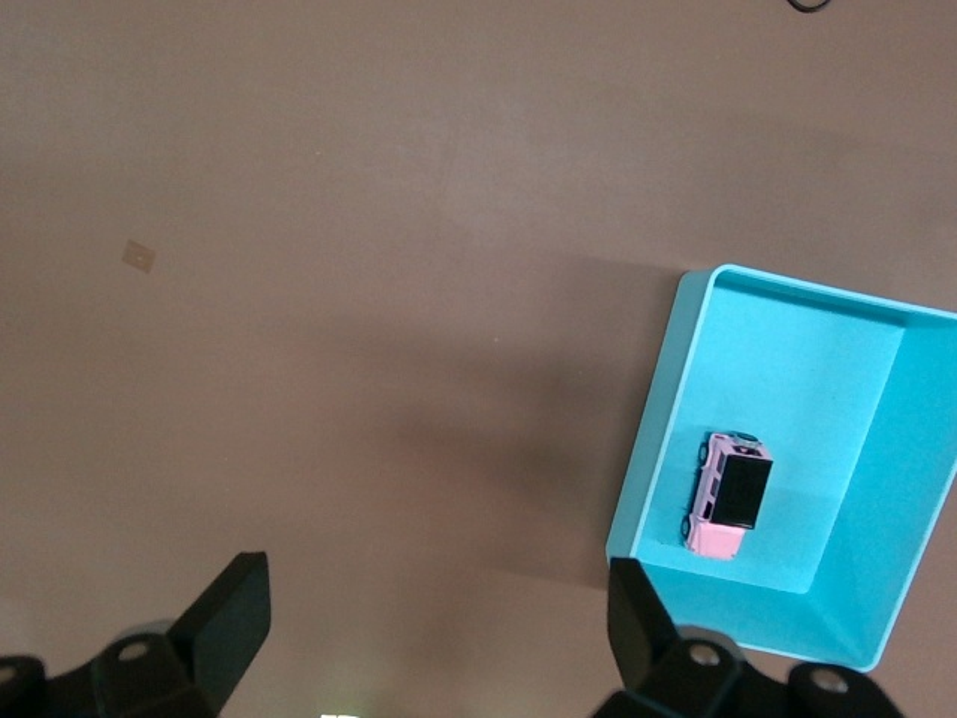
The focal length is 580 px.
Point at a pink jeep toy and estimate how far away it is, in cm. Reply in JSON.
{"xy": [736, 459], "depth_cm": 52.6}
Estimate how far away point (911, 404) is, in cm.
50.7
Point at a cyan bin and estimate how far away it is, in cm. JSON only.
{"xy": [839, 377], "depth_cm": 55.2}
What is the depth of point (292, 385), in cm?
57.2
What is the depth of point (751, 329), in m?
0.546
